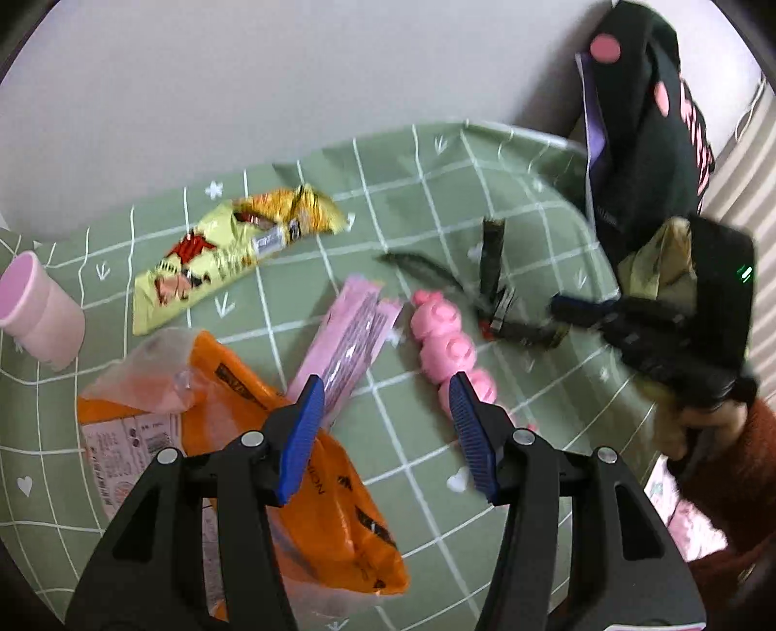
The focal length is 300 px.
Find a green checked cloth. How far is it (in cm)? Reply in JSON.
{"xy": [485, 160], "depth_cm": 22.9}
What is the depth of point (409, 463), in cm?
15.6
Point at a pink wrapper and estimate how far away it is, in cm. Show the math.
Pixel: (347, 340)
Edges: (315, 336), (369, 366)
Span in pixels = √((369 - 315)² + (366 - 336)²) = 62 px
True span ≈ 3.6 cm
Depth = focal length × true span / span in pixels = 300 × 3.6 / 62 = 17.4 cm
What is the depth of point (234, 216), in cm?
17.3
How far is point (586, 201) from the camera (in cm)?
25.6
